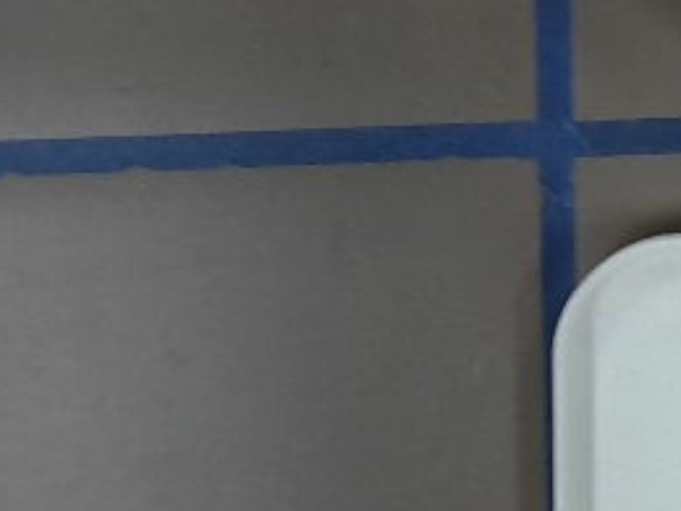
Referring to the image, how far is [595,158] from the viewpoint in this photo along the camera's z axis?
0.33 metres

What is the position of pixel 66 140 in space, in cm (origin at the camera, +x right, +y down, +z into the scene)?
(-7.5, -3.2, 35.1)

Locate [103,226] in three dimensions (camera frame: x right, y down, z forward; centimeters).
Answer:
(-6.6, -0.8, 35.5)

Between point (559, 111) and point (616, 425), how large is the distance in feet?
0.30

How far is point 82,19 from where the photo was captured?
34.2 cm

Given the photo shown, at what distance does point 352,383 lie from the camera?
35.6cm

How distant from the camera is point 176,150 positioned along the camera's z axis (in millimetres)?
346

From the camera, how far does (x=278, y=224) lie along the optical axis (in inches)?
13.65

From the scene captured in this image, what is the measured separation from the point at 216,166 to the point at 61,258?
0.05 metres

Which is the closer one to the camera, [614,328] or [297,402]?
[614,328]

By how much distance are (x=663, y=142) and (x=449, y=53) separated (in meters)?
0.06

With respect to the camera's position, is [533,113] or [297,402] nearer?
[533,113]

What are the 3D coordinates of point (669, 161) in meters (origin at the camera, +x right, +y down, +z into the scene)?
(0.090, -0.026, 0.324)

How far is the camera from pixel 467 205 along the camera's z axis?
1.105ft

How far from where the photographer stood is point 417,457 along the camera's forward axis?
1.175ft

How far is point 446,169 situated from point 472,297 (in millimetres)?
38

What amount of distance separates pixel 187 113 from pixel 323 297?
2.48 inches

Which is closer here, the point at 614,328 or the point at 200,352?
the point at 614,328

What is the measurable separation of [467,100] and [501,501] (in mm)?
120

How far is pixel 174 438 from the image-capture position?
36.9 cm

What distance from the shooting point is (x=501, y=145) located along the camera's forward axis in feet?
1.09
